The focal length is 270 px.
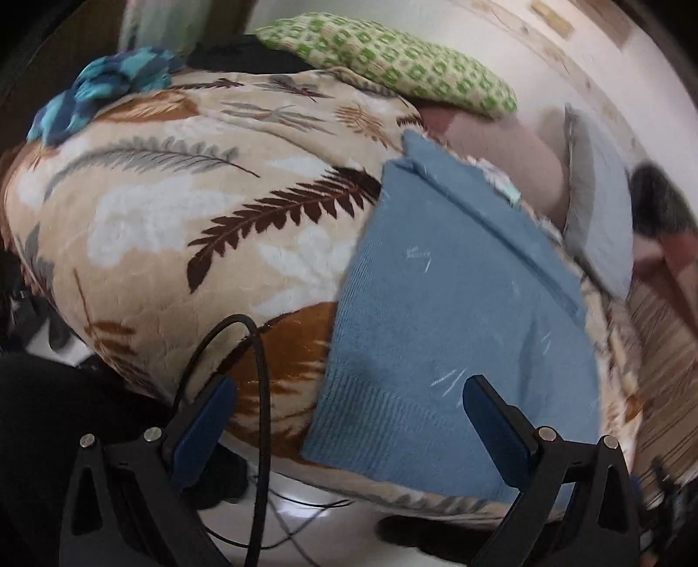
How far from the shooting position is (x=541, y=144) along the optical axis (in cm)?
54.7

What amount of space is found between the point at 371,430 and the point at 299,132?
30.6 cm

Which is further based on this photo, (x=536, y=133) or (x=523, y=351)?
(x=536, y=133)

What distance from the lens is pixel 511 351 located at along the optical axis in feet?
0.75

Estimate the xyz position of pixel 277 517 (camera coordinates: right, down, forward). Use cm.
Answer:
(-15.3, 47.2, 42.7)

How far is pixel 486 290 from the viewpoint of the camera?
259mm

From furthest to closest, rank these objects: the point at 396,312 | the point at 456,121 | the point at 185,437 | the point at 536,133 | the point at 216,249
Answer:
the point at 536,133 > the point at 456,121 > the point at 396,312 > the point at 216,249 > the point at 185,437

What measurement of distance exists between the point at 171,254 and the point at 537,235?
2.052ft

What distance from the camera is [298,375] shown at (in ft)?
0.50

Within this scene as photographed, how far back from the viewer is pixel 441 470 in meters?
0.15

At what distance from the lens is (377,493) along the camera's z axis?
0.15m

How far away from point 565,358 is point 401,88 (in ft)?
2.13

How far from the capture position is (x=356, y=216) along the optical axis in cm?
24.0

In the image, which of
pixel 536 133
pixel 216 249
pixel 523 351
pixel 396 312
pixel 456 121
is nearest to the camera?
pixel 216 249

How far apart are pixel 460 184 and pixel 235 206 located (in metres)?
0.35

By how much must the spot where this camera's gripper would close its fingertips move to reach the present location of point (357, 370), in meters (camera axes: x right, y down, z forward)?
(0.006, 0.008, 0.031)

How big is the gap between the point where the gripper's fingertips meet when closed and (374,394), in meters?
0.04

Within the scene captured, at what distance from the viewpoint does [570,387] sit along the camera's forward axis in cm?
25.3

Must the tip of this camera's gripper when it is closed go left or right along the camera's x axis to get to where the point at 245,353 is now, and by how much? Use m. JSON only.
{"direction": "left", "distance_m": 0.060}

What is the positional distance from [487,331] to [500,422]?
17.3 centimetres

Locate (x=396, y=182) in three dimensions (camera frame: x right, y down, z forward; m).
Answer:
(0.058, -0.141, 0.296)

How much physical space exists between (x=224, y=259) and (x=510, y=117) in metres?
0.82

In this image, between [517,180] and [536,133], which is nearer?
[517,180]

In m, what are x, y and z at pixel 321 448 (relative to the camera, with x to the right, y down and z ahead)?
(-0.015, 0.085, 0.138)

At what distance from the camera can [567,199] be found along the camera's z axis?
54.6cm

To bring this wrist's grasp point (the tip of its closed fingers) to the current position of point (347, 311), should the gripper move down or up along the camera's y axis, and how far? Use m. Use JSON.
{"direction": "up", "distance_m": 0.028}

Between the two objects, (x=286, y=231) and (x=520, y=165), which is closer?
(x=286, y=231)
